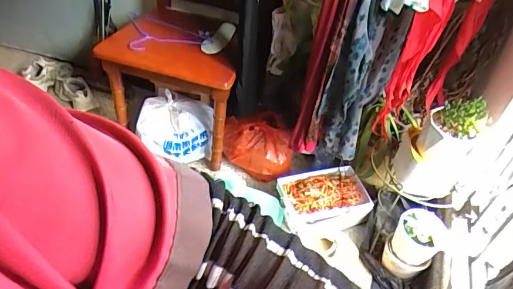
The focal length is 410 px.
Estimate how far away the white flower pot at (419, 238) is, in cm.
121.0
